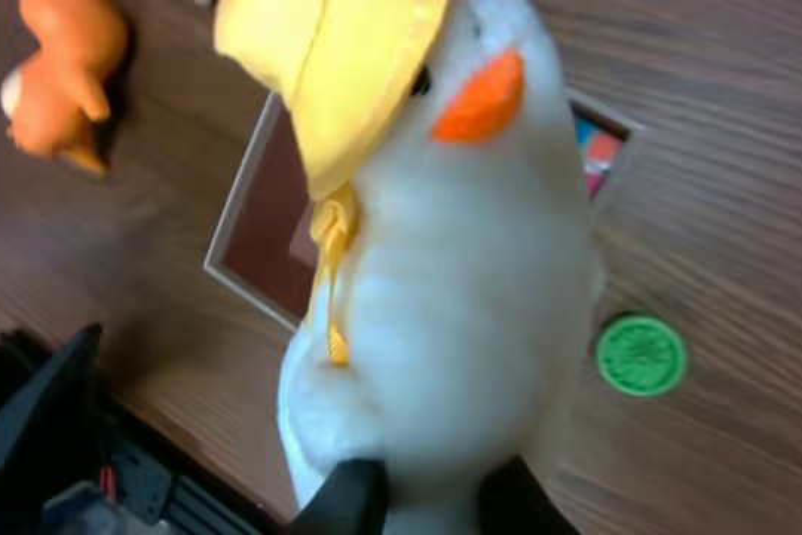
The green disc sideways from the fingers: how far?
Options: right: 5 inches | left: 5 inches
Answer: right: 5 inches
How far is the plush duck at (x=429, y=372) from where the fingertips are?
Answer: 1 inch
